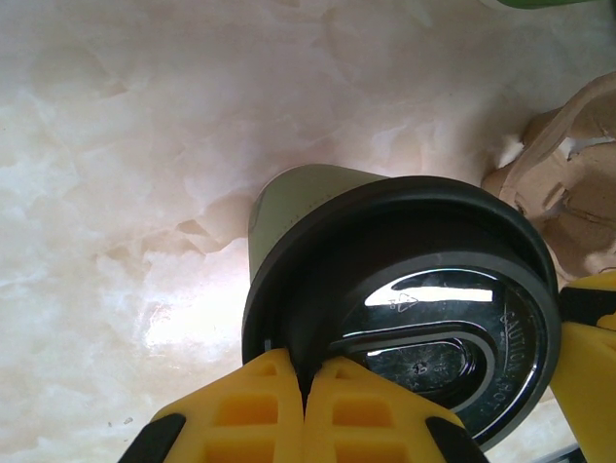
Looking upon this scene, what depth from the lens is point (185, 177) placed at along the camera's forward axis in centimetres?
18.4

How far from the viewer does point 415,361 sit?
0.315 feet

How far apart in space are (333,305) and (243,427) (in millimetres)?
28

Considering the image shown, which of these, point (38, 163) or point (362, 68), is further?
point (362, 68)

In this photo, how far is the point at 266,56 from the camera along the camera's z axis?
17.8 centimetres

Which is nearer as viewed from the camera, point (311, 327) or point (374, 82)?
point (311, 327)

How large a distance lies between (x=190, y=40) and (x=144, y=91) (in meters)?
0.030

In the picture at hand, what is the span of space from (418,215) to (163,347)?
17.2 cm

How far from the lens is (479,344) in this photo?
3.66 inches

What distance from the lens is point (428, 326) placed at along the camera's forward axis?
9.0cm

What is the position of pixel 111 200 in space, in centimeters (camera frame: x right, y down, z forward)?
(-9.3, -1.5, 17.8)

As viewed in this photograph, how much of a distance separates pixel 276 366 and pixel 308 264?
2.4cm

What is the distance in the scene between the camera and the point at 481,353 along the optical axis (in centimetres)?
9.5

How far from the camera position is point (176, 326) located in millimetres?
206

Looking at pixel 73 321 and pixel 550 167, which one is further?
pixel 550 167

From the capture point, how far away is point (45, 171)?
0.167m

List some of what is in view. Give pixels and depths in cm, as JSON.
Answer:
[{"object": "takeout coffee", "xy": [387, 280], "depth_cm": 7.9}]

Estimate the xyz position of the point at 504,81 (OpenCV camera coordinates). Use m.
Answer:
(0.111, -0.084, 0.216)
